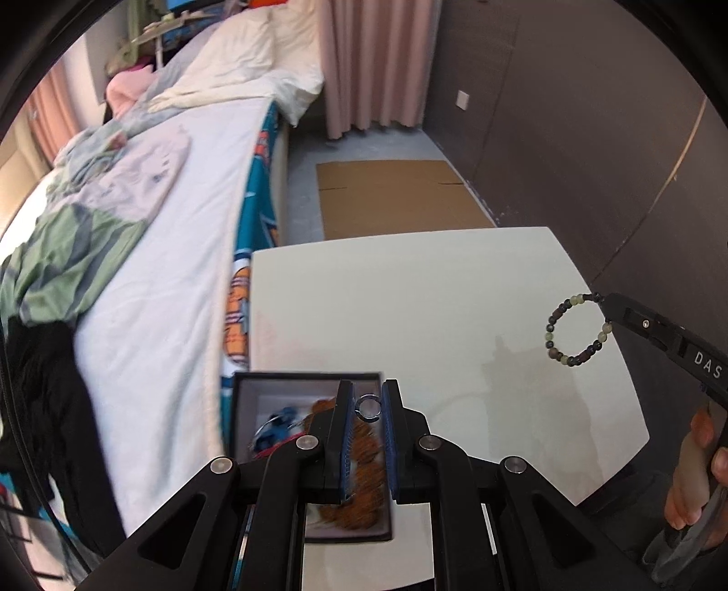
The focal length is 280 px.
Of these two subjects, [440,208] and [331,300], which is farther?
[440,208]

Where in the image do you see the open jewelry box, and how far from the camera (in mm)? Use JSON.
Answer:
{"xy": [245, 409], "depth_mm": 191}

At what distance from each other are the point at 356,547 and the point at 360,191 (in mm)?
1192

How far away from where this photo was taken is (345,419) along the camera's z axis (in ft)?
0.29

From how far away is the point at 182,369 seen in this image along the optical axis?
23.0 centimetres

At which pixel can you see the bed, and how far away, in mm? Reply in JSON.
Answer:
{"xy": [173, 272], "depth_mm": 292}

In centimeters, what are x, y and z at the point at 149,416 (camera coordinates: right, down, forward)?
(-21.3, 9.9, 20.2)

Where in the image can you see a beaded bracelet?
(577, 330)

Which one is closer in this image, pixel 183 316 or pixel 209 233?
pixel 183 316

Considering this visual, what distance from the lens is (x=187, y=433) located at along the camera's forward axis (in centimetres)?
20.2

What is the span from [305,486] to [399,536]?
181 millimetres

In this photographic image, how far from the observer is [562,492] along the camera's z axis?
0.18 m

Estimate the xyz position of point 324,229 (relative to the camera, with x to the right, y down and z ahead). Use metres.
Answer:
(-0.153, -0.317, 0.984)

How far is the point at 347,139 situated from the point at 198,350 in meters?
1.55

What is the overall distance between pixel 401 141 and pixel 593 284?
131.2 cm

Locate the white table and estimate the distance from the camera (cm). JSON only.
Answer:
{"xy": [409, 296], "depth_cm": 29.6}

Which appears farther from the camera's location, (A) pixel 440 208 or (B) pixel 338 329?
(A) pixel 440 208

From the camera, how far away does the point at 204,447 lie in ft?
0.65

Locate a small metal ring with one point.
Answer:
(368,408)

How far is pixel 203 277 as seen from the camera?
290 millimetres

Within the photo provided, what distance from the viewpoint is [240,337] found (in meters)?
0.27

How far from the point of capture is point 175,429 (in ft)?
0.66
